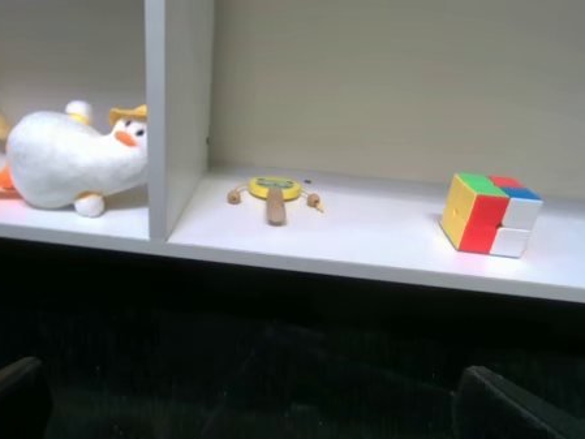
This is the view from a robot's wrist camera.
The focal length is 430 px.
The multicoloured puzzle cube is located 290 mm from the end effector's fingertips.
Compared with the jaws, the wooden rattle drum is off to the right.
